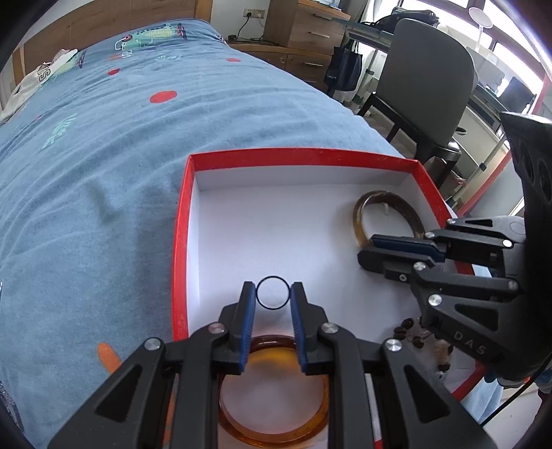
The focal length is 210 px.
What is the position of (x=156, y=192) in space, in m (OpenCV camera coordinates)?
(-0.091, -0.031, 0.144)

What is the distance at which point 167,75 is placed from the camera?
11.84 inches

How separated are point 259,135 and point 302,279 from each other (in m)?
0.147

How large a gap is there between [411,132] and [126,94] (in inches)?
35.17

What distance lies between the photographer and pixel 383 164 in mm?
163

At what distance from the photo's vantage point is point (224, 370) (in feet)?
0.212

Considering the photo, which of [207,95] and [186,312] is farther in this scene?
[207,95]

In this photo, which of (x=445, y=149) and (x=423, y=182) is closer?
(x=423, y=182)

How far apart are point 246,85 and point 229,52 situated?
16.30 inches

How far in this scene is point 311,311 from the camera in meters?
0.090

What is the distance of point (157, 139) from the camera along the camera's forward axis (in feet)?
0.585

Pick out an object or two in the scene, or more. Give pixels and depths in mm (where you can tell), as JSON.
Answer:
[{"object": "thin ring", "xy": [273, 293]}, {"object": "amber bangle", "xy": [273, 428]}, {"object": "red box", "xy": [181, 242], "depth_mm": 101}]

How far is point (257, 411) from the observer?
86 millimetres

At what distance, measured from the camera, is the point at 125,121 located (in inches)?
7.60

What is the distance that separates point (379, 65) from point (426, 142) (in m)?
1.057

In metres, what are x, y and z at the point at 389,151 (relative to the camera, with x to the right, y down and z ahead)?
(0.169, -0.118, 0.259)

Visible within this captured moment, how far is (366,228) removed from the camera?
15.9 centimetres

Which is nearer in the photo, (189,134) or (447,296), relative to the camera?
(447,296)
